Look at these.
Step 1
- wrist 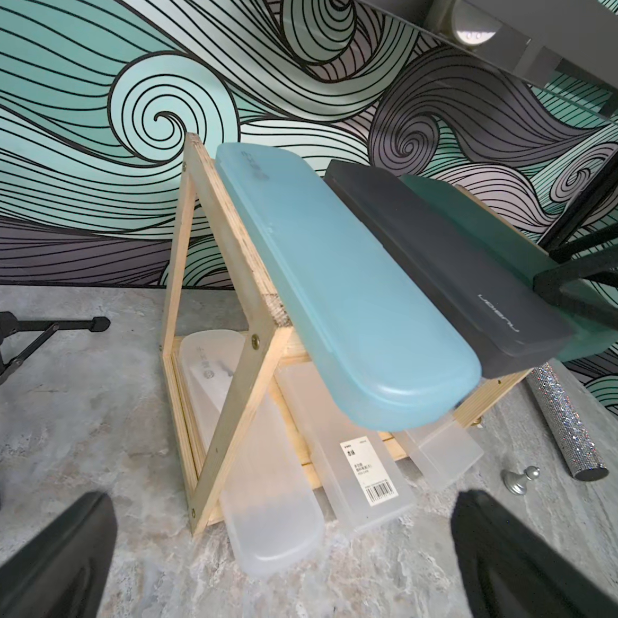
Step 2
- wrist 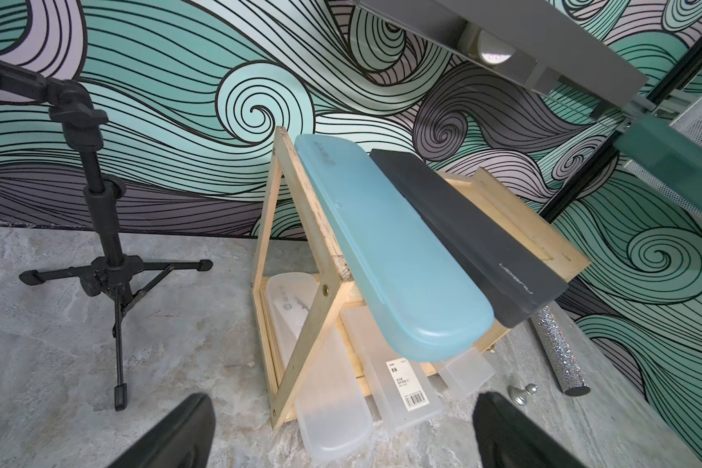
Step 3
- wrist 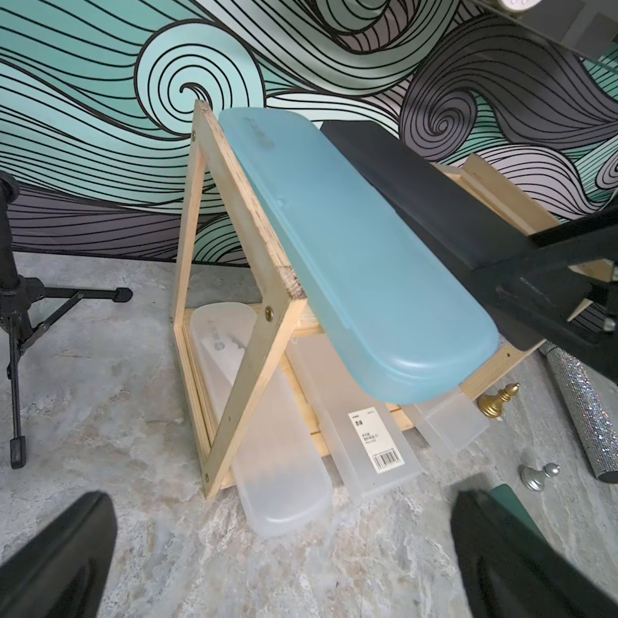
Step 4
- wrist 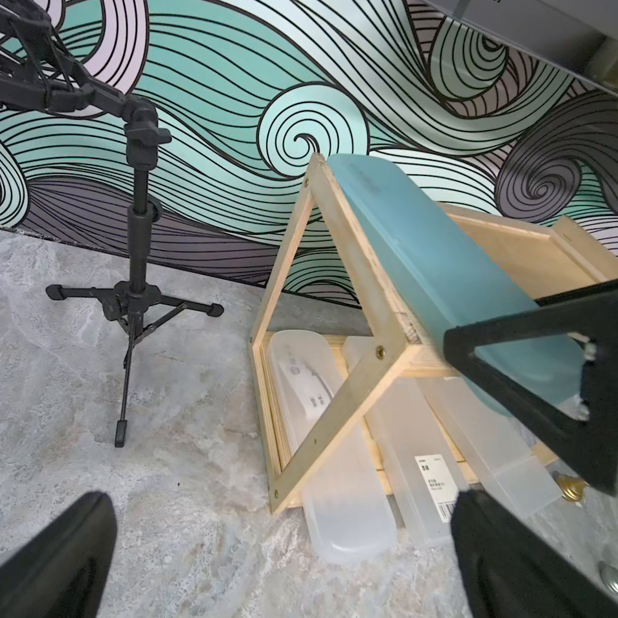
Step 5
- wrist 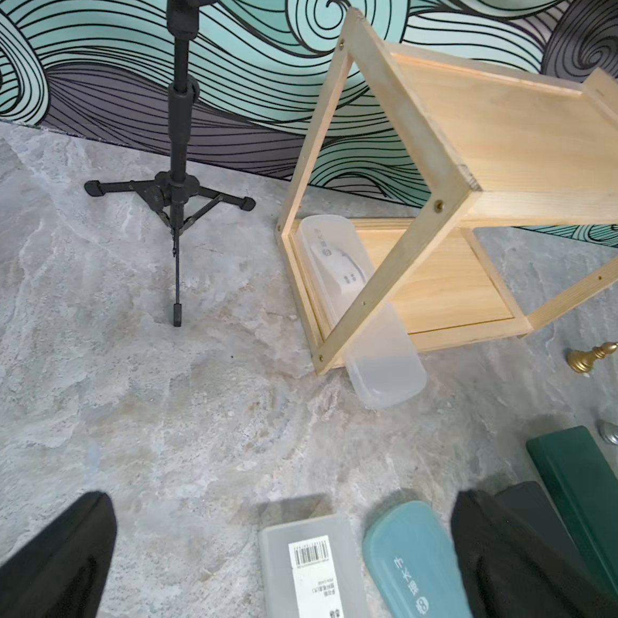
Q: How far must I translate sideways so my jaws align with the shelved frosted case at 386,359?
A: right 10.0 centimetres
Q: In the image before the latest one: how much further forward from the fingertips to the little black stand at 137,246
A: about 22.4 centimetres
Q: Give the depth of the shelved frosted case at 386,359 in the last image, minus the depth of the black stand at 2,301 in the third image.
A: 6.8 centimetres
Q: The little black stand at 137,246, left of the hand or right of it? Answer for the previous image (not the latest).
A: left
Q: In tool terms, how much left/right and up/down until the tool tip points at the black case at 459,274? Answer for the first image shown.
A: right 11.4 centimetres / up 0.1 centimetres
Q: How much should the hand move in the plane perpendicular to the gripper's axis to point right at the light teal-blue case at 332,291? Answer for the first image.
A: right 2.3 centimetres / up 1.6 centimetres
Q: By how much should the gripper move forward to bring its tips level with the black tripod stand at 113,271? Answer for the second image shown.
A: about 17.0 centimetres
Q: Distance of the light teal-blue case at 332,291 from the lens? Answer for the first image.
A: about 17.4 centimetres
